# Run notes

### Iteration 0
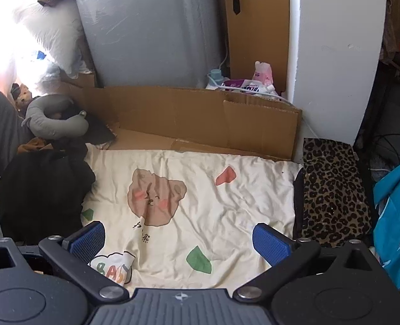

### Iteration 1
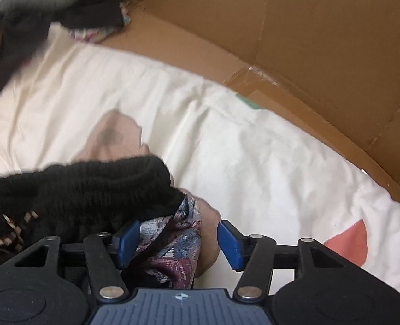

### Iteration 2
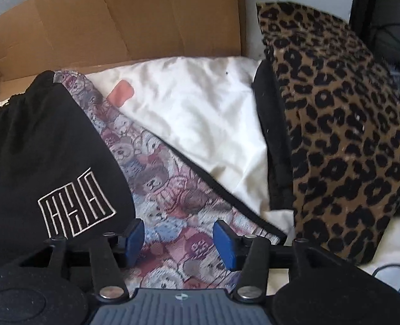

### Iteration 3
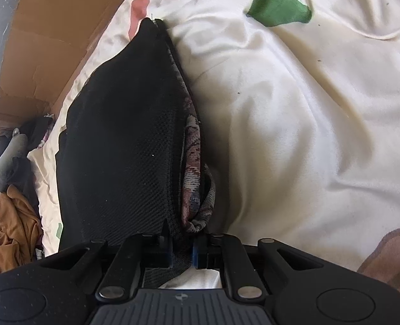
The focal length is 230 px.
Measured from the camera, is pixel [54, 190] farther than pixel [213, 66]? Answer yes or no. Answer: Yes
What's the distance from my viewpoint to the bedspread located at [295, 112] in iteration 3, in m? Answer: Seen from the camera, the bedspread located at [295, 112] in iteration 3 lies at a depth of 0.131 m.
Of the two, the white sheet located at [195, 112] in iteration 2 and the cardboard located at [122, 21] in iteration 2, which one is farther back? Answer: Ranking the white sheet located at [195, 112] in iteration 2 and the cardboard located at [122, 21] in iteration 2 by depth, the farther comes out as the cardboard.
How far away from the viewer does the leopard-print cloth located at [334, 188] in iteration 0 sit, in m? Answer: The estimated depth of the leopard-print cloth located at [334, 188] in iteration 0 from the camera is 0.562 m.
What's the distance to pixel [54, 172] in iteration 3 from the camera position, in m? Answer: From the lens, pixel [54, 172] in iteration 3 is about 0.479 m away.
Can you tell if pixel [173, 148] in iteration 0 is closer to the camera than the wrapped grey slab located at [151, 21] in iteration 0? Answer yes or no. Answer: No
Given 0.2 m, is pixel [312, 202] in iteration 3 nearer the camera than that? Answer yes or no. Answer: Yes
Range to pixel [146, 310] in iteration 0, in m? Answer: The distance from the camera to pixel [146, 310] in iteration 0 is 0.050 m.
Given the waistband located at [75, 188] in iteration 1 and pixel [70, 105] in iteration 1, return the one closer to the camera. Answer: Comparing how far the waistband located at [75, 188] in iteration 1 and pixel [70, 105] in iteration 1 are from the camera, the nearer is the waistband located at [75, 188] in iteration 1.
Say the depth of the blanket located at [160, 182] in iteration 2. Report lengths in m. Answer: The range from the camera to the blanket located at [160, 182] in iteration 2 is 0.251 m.
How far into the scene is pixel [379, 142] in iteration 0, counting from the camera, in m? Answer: From the lens, pixel [379, 142] in iteration 0 is about 0.727 m away.
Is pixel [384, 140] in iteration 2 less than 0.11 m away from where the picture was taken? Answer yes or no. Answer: No
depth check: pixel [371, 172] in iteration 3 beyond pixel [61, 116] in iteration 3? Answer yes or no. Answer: No
